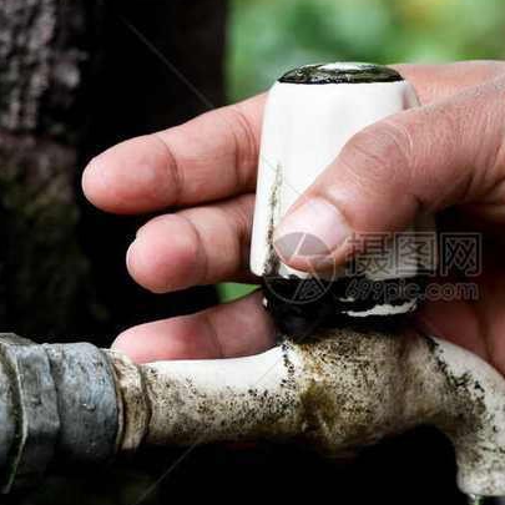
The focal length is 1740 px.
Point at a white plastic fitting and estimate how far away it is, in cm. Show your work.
Pixel: (304, 156)
Endpoints: (317, 64), (349, 316)
Apparent span = sqrt((349 - 317)**2 + (316 - 64)**2) = 254 px
True span ~ 5.3 cm
Depth = focal length * true span / apparent span = 1740 * 5.3 / 254 = 36.3 cm
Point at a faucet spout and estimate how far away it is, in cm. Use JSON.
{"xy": [348, 402], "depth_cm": 37.1}
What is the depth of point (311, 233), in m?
0.35
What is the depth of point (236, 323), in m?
0.43
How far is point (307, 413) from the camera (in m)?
0.37
